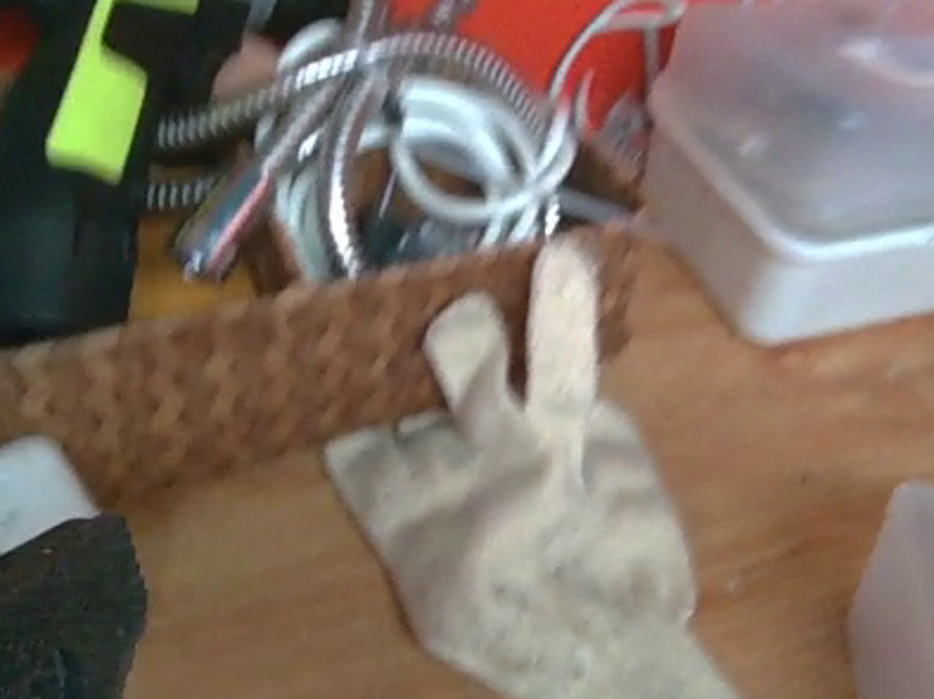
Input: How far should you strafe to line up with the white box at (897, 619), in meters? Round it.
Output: 0.11 m to the right
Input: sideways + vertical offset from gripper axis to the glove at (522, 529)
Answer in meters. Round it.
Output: 0.02 m to the left, 0.16 m down
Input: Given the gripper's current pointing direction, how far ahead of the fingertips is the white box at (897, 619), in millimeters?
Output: About 151 mm
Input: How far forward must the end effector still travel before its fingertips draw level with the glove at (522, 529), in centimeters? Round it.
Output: About 18 cm
